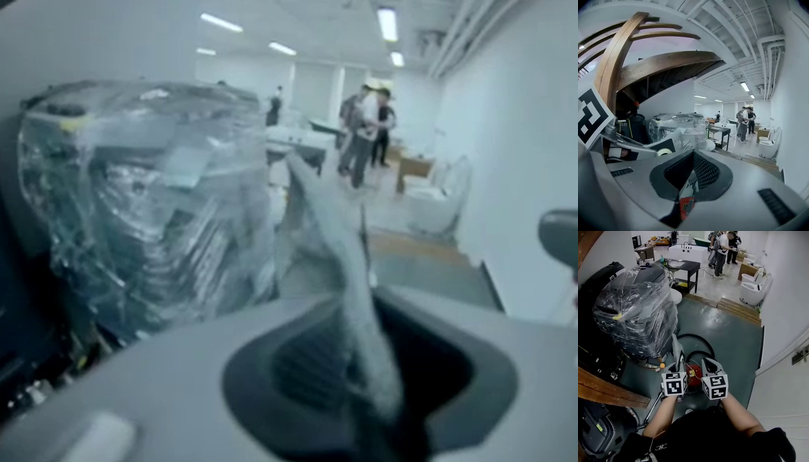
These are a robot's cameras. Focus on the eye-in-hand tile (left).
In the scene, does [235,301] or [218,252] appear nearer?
[218,252]

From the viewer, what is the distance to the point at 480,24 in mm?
1335

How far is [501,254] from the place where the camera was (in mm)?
1193

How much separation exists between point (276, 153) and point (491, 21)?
8.268ft

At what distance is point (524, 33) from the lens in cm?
79.5

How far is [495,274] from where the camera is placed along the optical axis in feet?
4.05

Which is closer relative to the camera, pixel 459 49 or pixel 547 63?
pixel 547 63

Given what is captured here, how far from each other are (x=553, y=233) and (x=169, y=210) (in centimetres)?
59.9

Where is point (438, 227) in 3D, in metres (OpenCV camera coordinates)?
(1.652, 0.022, 2.332)

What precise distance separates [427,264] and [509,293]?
71.2cm

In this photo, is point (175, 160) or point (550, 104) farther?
point (550, 104)

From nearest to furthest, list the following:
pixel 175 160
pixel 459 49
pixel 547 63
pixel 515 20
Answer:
pixel 175 160
pixel 547 63
pixel 515 20
pixel 459 49

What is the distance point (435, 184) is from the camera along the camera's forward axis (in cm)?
266.8

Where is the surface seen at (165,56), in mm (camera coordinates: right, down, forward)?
(-1022, -1204, 1470)

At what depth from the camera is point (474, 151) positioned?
1.91 meters

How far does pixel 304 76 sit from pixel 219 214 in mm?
4360

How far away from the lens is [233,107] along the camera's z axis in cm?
60.5

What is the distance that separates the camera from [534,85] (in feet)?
2.57

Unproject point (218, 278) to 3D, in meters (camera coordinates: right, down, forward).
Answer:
(-0.207, 0.142, 0.731)

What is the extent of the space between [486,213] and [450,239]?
843 mm

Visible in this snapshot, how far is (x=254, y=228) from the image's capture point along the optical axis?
0.87m

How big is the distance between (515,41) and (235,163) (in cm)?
237.3

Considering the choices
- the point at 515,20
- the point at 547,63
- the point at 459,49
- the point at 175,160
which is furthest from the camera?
the point at 459,49
